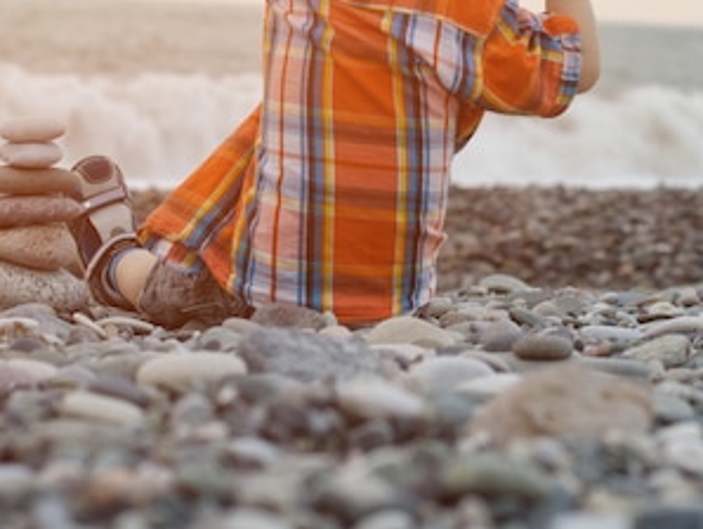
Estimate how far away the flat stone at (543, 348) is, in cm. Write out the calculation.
Edge pixels: (511, 349), (574, 344)
Actual span ≈ 15.6 cm
Span in pixels = √((574 - 511)² + (349 - 344)²) = 63 px
Focal length ≈ 1780 px
Depth = focal length × actual span / span in pixels = 1780 × 15.6 / 63 = 440.8 cm
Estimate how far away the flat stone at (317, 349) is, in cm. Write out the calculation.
Edge pixels: (237, 348), (379, 362)
Actual span ≈ 31.0 cm
Span in pixels = √((379 - 237)² + (362 - 348)²) = 143 px
Depth = focal length × actual span / span in pixels = 1780 × 31.0 / 143 = 385.9 cm
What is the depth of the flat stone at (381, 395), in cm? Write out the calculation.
Edge pixels: (335, 397), (422, 400)
Actual span ≈ 16.5 cm
Span in pixels = √((422 - 335)² + (400 - 397)²) = 87 px
Depth = focal length × actual span / span in pixels = 1780 × 16.5 / 87 = 337.6 cm
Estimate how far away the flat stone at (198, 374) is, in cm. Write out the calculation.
Edge pixels: (137, 373), (246, 370)
Actual span ≈ 22.9 cm
Span in pixels = √((246 - 137)² + (373 - 370)²) = 109 px
Depth = focal length × actual span / span in pixels = 1780 × 22.9 / 109 = 374.0 cm
